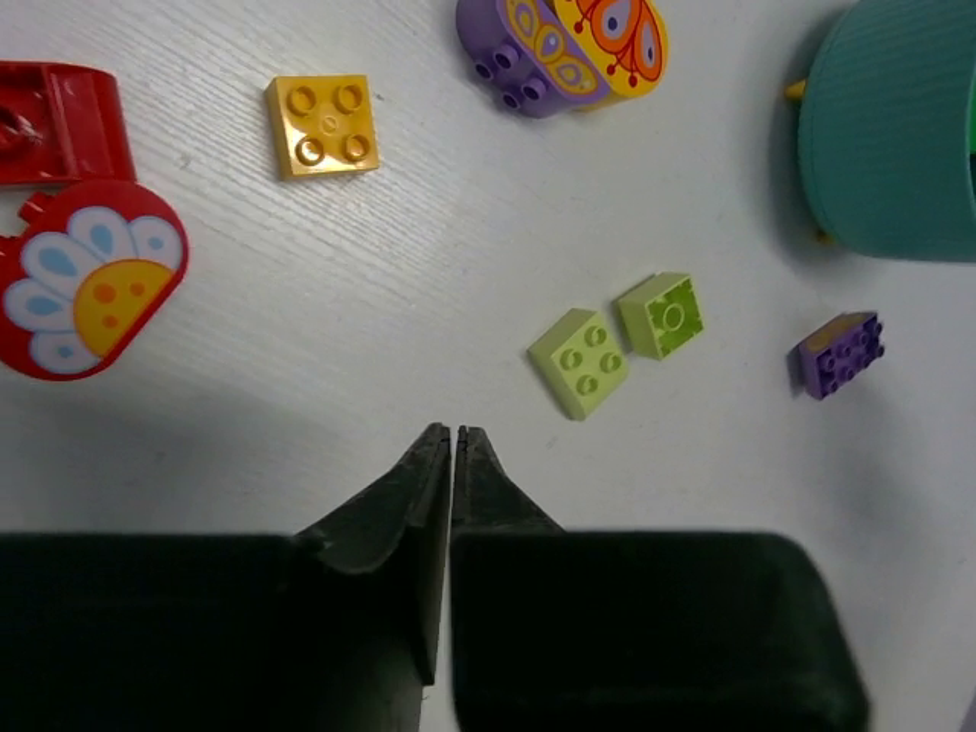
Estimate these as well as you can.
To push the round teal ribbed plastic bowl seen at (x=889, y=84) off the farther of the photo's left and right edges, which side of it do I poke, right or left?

right

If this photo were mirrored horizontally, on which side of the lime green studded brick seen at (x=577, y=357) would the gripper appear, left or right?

right

